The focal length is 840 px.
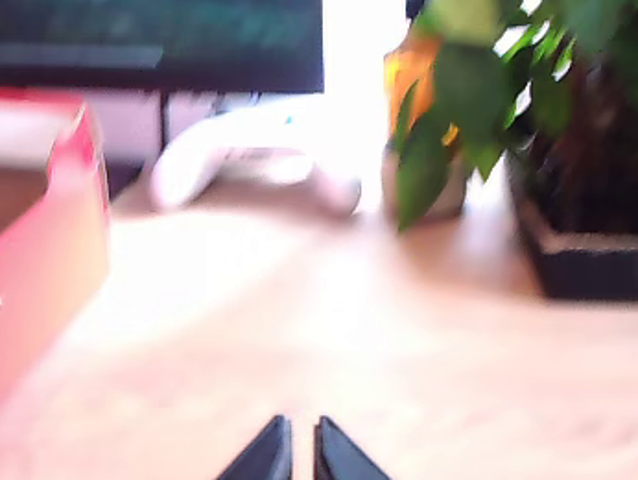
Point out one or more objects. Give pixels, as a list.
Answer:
- potted plant (609,60)

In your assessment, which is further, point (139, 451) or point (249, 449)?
point (139, 451)

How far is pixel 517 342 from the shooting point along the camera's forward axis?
438 millimetres

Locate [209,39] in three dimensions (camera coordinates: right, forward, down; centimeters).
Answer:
(-6.1, 46.6, -11.1)

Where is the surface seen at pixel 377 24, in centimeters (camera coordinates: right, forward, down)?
(3.8, 56.4, -14.3)

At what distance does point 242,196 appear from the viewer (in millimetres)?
621

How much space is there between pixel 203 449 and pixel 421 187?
247 mm

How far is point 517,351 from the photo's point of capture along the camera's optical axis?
43.1cm

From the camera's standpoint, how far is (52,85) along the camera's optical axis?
0.498m

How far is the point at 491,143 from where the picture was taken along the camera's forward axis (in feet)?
1.578

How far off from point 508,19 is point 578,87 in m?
0.092

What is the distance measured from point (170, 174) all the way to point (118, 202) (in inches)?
1.91

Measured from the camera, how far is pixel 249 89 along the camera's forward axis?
0.473m

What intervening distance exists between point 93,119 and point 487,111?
0.217 meters

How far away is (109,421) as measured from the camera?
1.284 ft

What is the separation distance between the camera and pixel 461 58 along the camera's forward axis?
44.3 centimetres

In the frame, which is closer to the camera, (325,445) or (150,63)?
(325,445)

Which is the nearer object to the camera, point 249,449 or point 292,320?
point 249,449
